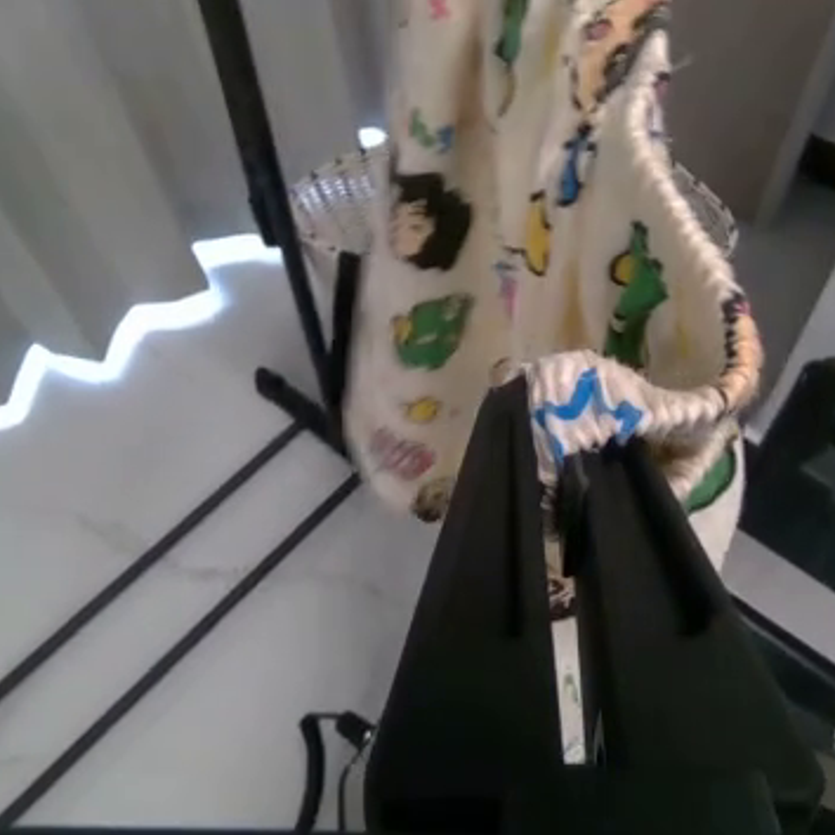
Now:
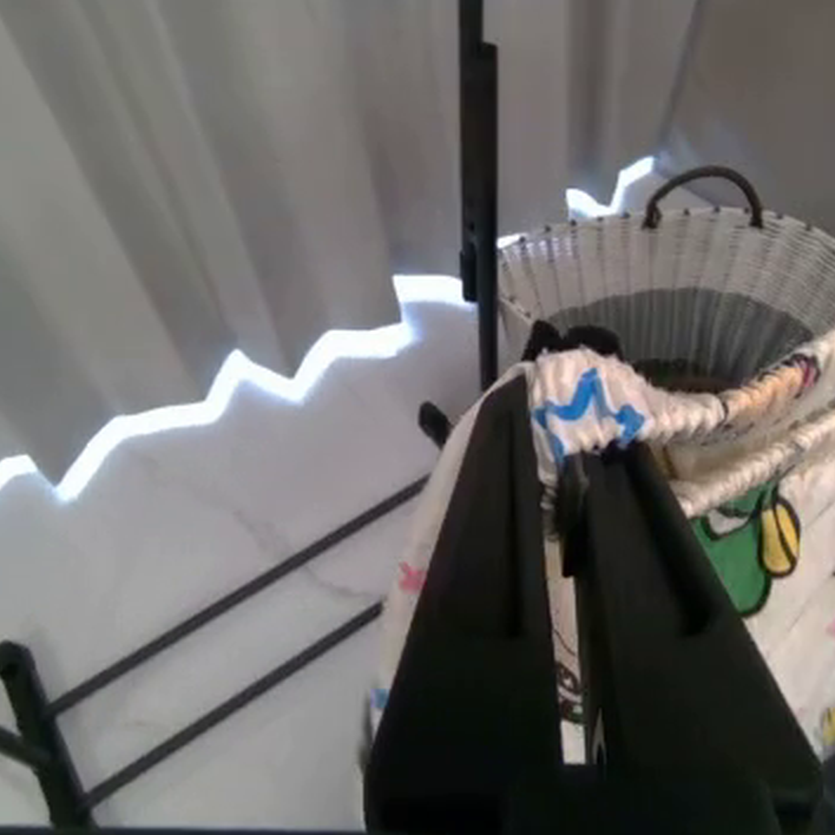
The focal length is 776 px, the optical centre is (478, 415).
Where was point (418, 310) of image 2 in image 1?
[227, 273]
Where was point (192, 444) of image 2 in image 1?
[1, 450]
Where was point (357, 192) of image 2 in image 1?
[131, 156]
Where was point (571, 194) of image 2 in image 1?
[365, 133]
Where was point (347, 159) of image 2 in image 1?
[111, 121]
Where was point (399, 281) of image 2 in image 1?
[200, 247]
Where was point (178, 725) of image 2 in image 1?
[58, 748]
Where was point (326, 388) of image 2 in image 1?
[142, 365]
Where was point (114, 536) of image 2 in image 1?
out of view
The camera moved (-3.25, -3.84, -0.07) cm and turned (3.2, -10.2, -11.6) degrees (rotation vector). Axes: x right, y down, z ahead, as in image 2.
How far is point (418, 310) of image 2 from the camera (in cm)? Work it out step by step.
Same point in image 1: (227, 273)
Lens distortion: small
Corrected for the turn = (227, 273) rotated by (-3.2, 10.2, 11.6) degrees = (401, 290)
Disparity in y = 290 - 310 = -20 px
Pixels from centre = 290 - 415 = -125 px
Depth = (focal length · move down - pixels from centre · move ahead) / disparity = (776 · (-3.84) - (-125) · (-0.07)) / (-20) = (-2979.84 - 8.75) / (-20) = -2988.59 / (-20) = 149.4 cm
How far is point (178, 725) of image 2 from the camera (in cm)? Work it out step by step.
Same point in image 1: (58, 748)
Lens distortion: small
Corrected for the turn = (58, 748) rotated by (-3.2, 10.2, 11.6) degrees = (158, 697)
Disparity in y = 697 - 725 = -28 px
Pixels from centre = 697 - 415 = 282 px
Depth = (focal length · move down - pixels from centre · move ahead) / disparity = (776 · (-3.84) - 282 · (-0.07)) / (-28) = (-2979.84 - (-19.74)) / (-28) = -2960.1 / (-28) = 105.7 cm
